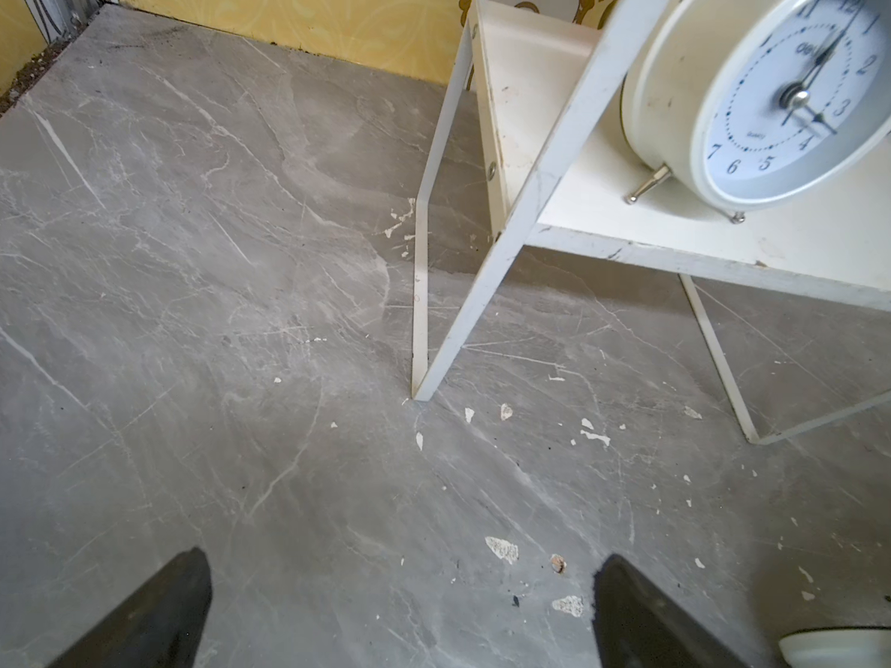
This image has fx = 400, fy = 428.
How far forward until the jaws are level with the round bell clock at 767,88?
4.0 in

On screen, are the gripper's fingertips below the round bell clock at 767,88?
yes

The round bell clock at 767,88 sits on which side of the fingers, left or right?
right

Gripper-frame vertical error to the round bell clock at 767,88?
up 4.0 in

